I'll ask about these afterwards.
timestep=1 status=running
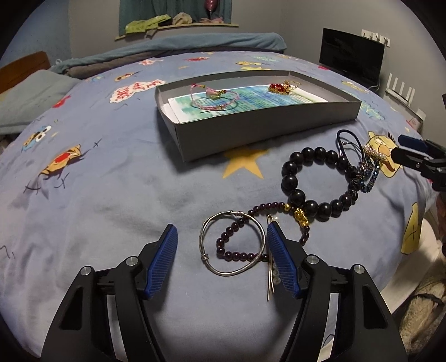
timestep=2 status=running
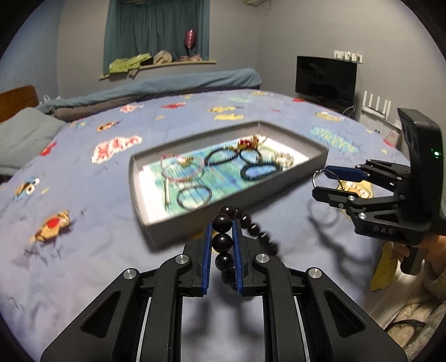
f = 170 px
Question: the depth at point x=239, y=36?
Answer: Estimated at 185.9 centimetres.

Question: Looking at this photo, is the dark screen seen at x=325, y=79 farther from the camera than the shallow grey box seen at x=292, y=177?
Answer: yep

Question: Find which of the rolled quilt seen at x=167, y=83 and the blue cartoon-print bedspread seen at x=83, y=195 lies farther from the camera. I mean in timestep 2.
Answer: the rolled quilt

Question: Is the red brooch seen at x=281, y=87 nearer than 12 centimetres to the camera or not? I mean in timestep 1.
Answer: nope

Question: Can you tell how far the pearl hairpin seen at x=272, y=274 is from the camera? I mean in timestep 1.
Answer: Somewhere near 10.1 centimetres.

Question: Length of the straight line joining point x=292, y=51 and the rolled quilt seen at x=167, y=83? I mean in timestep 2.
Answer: ~162.3 centimetres

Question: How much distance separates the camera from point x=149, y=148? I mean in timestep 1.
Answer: 16.5 centimetres from the camera.

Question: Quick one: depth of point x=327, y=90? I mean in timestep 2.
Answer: I'd estimate 121.2 centimetres.

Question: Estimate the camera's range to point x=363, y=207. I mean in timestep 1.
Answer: Around 13.2 centimetres.

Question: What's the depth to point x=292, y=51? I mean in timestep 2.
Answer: I'd estimate 152.4 centimetres.

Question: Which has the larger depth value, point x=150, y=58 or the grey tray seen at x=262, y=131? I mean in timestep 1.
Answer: The more distant is point x=150, y=58.

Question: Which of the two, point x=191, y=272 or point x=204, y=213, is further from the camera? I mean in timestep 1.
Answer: It would be point x=204, y=213.

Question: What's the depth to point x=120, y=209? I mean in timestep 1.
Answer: I'd estimate 11.5 centimetres.

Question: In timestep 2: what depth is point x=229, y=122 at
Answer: Maybe 48.9 centimetres.

